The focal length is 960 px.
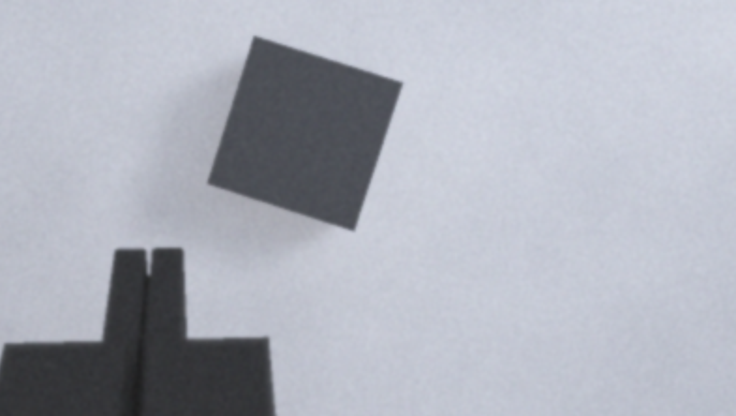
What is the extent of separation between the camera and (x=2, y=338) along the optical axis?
21.0 centimetres

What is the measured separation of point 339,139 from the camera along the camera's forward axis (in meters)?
0.182

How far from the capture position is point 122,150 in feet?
0.685

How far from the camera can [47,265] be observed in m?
0.209

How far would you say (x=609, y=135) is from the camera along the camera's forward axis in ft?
0.703

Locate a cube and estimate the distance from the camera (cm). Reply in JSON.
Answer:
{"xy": [304, 133], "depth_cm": 18.1}

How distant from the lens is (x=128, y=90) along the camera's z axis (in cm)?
20.8
